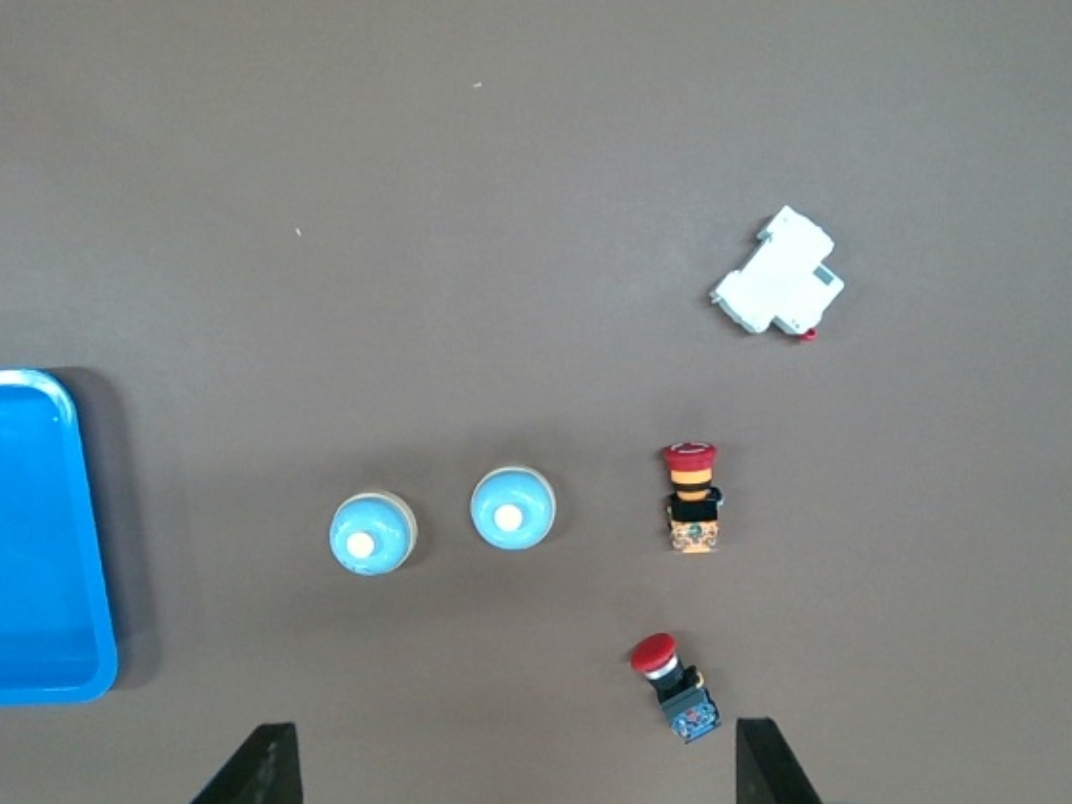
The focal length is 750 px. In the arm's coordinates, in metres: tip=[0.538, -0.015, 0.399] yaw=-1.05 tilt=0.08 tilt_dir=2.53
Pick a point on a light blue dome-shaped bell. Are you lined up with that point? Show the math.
Light blue dome-shaped bell: pixel (372, 522)
Where the gripper would land: (586, 462)
Gap right in the image ≈ -0.151 m
Gap up in the image ≈ -0.036 m
Image right, in the arm's axes = (cos(yaw), sin(yaw)) = (cos(-1.05), sin(-1.05)) = (0.498, -0.867)
Image up, in the arm's axes = (-sin(yaw), cos(yaw)) = (0.867, 0.498)
Move = gap right × image right + gap up × image up = -0.151 × (0.498, -0.867) + (-0.036) × (0.867, 0.498) = (-0.106, 0.113) m
New position = tip + move = (0.538, -0.015) + (-0.106, 0.113) = (0.432, 0.098) m
Distance to move = √((-0.106)² + 0.113²) = 0.155 m
Lined up (within 0.02 m)? 0.155 ≥ 0.02, so no
